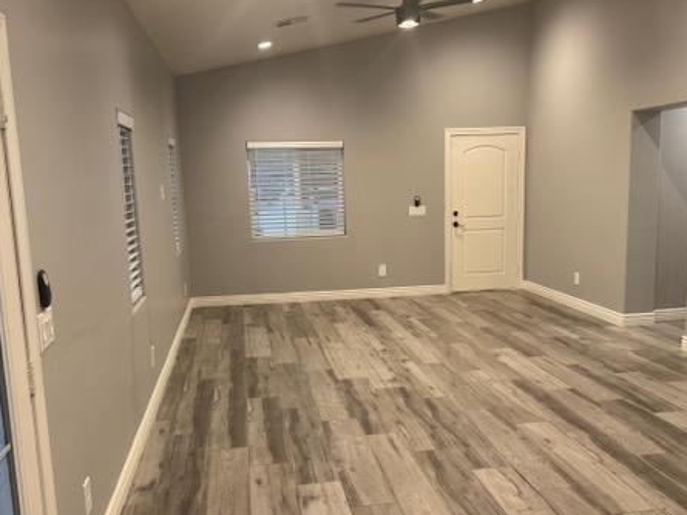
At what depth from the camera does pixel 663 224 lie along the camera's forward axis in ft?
20.8

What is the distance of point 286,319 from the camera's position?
709 cm

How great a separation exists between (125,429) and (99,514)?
736 millimetres

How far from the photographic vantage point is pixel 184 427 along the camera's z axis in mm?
4084

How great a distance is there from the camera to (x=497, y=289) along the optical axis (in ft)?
27.6

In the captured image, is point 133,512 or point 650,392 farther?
point 650,392

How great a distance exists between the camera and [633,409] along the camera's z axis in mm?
4036

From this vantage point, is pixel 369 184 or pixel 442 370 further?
pixel 369 184

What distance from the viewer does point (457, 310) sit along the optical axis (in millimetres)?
7304

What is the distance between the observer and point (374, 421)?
4030 millimetres

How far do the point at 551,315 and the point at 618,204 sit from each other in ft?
4.52

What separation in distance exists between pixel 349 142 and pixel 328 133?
29cm

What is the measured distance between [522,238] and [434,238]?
119 cm

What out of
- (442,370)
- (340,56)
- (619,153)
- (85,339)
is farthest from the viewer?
(340,56)

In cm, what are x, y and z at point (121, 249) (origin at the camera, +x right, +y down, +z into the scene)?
(-121, -4, 357)

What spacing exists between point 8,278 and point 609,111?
5.99 m

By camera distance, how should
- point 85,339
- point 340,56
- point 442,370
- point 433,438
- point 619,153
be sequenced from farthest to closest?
point 340,56, point 619,153, point 442,370, point 433,438, point 85,339

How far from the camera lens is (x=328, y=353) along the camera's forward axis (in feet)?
18.6

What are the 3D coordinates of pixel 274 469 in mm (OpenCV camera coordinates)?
(-371, 1138, 3410)

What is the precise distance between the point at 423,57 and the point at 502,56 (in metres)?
1.00

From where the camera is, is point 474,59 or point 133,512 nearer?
point 133,512

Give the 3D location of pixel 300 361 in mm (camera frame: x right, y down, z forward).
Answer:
(-365, 889, 5453)

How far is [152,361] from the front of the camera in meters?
4.45
